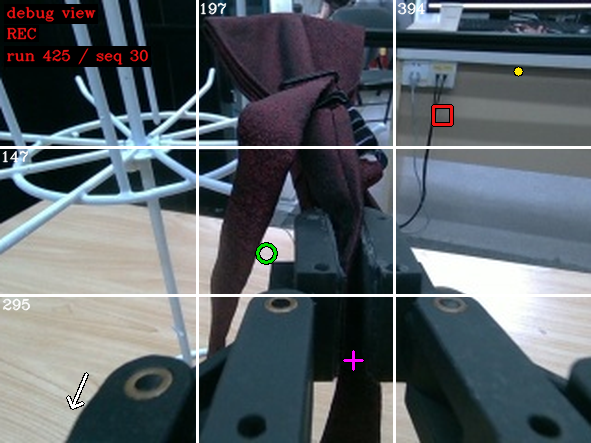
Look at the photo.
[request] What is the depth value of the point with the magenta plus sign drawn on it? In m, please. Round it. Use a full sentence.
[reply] Looking through the camera, the point with the magenta plus sign drawn on it is about 0.1 metres away.
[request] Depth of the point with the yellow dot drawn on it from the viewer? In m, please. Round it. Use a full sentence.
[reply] The point with the yellow dot drawn on it lies at roughly 1.2 metres from the camera.
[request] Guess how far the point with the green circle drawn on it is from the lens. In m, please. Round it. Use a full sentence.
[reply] Seen from the camera, the point with the green circle drawn on it lies at a depth of 0.4 metres.
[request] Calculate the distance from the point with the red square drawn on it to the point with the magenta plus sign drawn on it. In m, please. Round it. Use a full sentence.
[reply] Taking depth into account, the point with the red square drawn on it and the point with the magenta plus sign drawn on it are 1.4 metres apart.
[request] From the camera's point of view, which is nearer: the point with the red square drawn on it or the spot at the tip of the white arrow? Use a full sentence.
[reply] Looking at the point with the red square drawn on it and the spot at the tip of the white arrow, the camera sits closer to the spot at the tip of the white arrow.
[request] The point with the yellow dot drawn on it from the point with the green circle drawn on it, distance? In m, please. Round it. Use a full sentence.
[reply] Measured in 3D, the distance from the point with the yellow dot drawn on it to the point with the green circle drawn on it is 1.2 metres.
